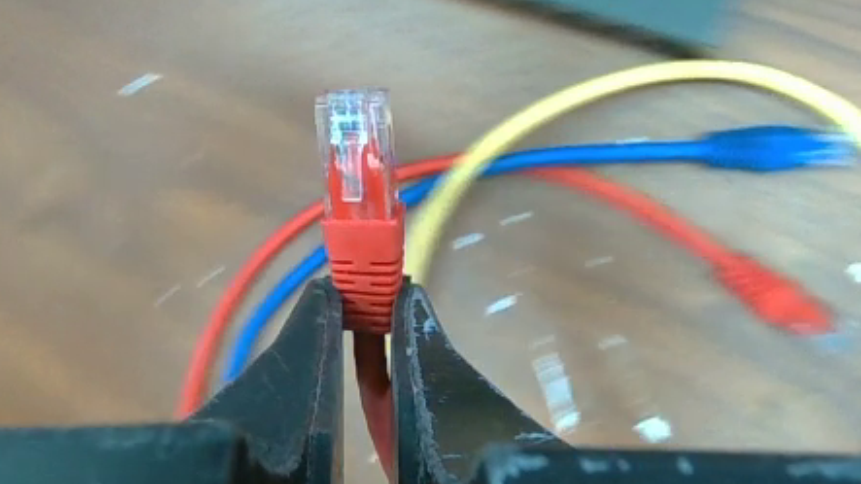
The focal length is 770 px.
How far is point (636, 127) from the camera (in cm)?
26.1
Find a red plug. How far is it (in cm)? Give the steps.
Pixel: (772, 296)
Opposite edges: (715, 265), (833, 332)
Size in the image = sqrt((833 - 715)^2 + (332 - 265)^2) = 136 px
Actual size: about 4.1 cm
Depth = focal length * actual size / size in the image = 770 * 4.1 / 136 = 23.2 cm
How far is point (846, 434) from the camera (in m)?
0.243
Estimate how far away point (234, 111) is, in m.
0.307
